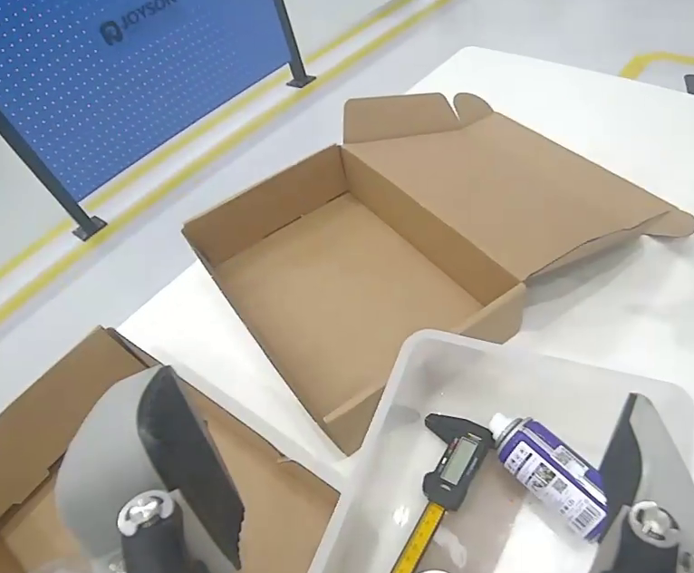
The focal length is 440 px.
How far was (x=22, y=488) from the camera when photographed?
15.53 inches

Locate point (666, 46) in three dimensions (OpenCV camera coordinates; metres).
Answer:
(1.677, -1.291, 2.276)

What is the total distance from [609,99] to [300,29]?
253.9cm

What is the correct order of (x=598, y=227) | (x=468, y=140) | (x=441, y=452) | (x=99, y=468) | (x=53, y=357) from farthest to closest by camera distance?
(x=53, y=357), (x=468, y=140), (x=598, y=227), (x=441, y=452), (x=99, y=468)

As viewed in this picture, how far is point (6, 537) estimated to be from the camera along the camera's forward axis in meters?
0.380

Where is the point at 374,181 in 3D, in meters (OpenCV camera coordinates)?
(0.033, -0.120, 0.536)

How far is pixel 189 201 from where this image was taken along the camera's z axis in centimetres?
225.8

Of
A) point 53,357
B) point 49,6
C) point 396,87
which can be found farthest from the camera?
point 396,87

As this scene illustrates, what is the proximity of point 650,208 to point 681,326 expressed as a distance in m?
0.169

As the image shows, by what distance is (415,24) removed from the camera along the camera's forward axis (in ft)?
10.170

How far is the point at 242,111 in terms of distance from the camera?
2.765 metres

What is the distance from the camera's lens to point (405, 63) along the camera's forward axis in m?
2.746

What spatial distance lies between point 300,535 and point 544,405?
22.2 centimetres

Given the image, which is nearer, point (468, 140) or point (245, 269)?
point (245, 269)

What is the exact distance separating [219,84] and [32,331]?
155.7cm

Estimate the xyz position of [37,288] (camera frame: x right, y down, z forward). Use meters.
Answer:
(-1.357, 0.014, 2.065)

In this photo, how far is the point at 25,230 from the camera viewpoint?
2172mm

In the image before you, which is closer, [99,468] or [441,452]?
[99,468]

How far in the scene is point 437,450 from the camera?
0.349 meters

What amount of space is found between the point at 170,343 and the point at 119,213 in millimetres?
2082

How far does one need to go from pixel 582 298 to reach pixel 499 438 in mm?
195

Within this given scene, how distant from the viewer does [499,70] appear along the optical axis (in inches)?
30.14

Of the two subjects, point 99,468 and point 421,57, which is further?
point 421,57
